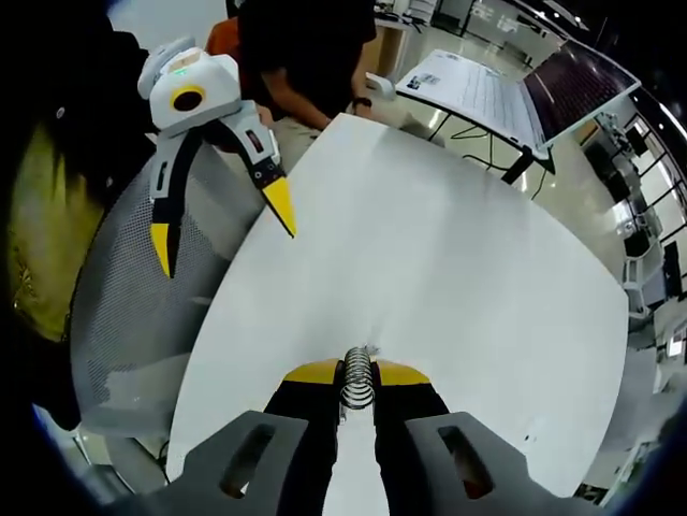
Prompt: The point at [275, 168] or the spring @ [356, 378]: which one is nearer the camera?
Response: The spring @ [356, 378].

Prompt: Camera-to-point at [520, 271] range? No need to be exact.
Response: 329mm.

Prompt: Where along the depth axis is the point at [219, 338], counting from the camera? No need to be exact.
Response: 261mm.

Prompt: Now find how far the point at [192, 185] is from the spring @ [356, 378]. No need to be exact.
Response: 288mm.

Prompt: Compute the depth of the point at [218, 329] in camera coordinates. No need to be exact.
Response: 265mm.

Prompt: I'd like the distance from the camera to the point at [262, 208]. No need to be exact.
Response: 335mm.

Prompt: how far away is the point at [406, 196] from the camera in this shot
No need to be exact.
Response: 354mm.

